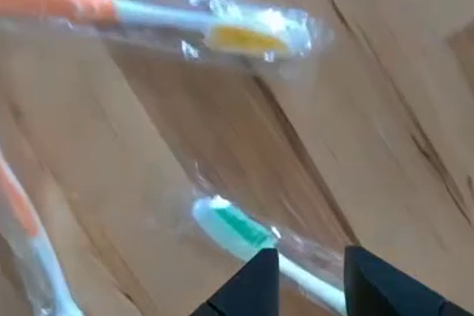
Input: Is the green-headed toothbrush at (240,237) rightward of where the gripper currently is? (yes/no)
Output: no
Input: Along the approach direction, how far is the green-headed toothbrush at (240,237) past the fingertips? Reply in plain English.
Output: Depth-wise, along the approach, the green-headed toothbrush at (240,237) lies in front of the fingers by 4.1 centimeters.
